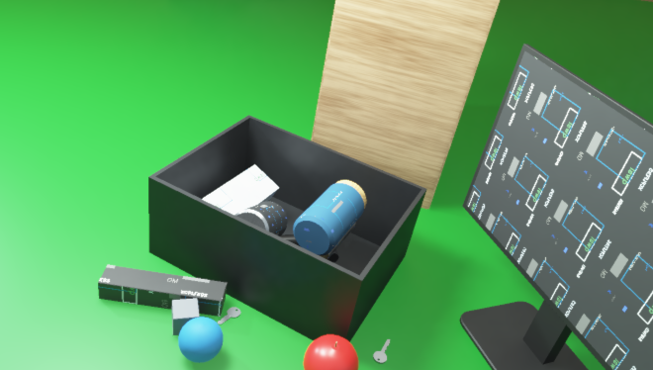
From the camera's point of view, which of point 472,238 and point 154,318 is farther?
point 472,238

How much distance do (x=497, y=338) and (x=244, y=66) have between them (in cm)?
115.5

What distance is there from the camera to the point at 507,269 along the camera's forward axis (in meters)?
1.176

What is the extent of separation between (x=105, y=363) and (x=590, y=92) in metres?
0.813

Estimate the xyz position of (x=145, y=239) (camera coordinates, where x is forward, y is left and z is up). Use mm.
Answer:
(1067, 341, -103)

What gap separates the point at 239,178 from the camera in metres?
1.096

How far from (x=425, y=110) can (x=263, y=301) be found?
0.522 meters

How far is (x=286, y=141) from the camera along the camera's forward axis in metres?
1.154

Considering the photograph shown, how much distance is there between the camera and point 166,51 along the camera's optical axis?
5.820 ft

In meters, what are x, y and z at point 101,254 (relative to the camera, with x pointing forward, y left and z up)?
(1.017, 0.404, -0.125)

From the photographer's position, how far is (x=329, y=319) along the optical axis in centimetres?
89.7

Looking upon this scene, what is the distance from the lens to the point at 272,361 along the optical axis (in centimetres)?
89.2

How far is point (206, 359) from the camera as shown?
84.3 cm

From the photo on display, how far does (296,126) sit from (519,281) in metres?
0.698

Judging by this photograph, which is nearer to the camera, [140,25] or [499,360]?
[499,360]

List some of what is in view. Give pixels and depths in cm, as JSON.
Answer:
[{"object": "block", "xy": [183, 313], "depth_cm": 89.0}, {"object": "box", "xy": [160, 289], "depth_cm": 92.4}, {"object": "jar", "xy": [329, 218], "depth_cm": 95.9}, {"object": "monitor", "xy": [607, 253], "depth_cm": 81.4}]

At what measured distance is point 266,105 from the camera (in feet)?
5.225

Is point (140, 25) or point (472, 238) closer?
point (472, 238)
